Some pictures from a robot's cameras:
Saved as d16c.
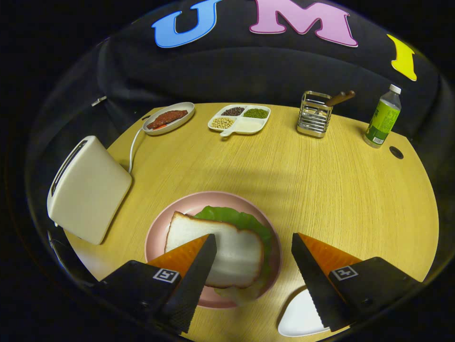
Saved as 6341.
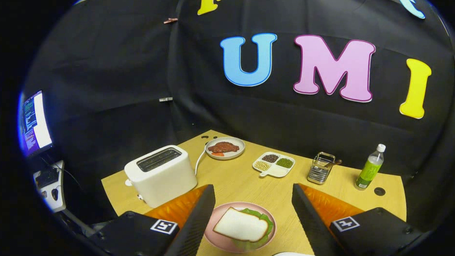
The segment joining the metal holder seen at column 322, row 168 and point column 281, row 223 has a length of 26 cm.
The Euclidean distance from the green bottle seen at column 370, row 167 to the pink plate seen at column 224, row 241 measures 51 cm.
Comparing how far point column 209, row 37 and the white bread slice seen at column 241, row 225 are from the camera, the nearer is the white bread slice seen at column 241, row 225.
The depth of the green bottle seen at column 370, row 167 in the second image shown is 34 cm.
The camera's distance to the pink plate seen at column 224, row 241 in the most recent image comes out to 31 cm.
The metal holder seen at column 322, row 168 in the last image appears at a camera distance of 47 cm.
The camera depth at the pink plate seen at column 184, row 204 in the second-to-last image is 24 cm.
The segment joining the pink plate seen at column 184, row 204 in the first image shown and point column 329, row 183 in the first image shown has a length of 25 cm.
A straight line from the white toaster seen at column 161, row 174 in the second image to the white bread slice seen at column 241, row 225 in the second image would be 27 cm long.
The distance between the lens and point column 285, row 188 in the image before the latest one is 25 cm.
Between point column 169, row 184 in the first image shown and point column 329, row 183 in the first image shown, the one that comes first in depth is point column 329, row 183 in the first image shown.
